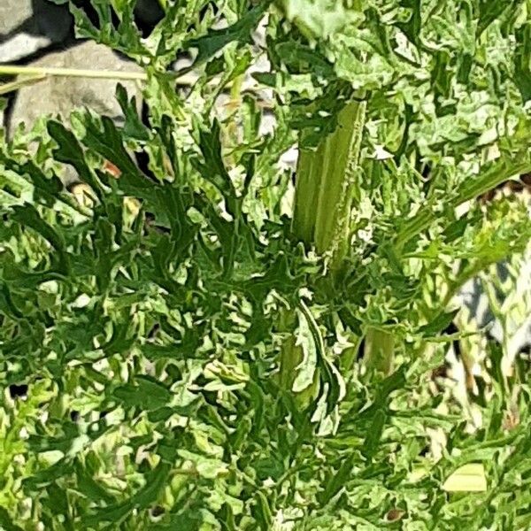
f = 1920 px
the thick plant stem @ <325, 202> z-depth (mm) = 555
far object the spot at pixel <204, 211> vs the spot at pixel <7, 452> = spot at pixel <7, 452>
estimated depth of the spot at pixel <68, 278> (mm) = 562
Euclidean distance the thick plant stem @ <325, 202> to the spot at pixel <7, 452> (mm) = 167
sensor-to-spot at pixel <388, 419> distance (mm) = 574
the spot at pixel <68, 278>–the spot at pixel <204, 211> distance (mm) = 45
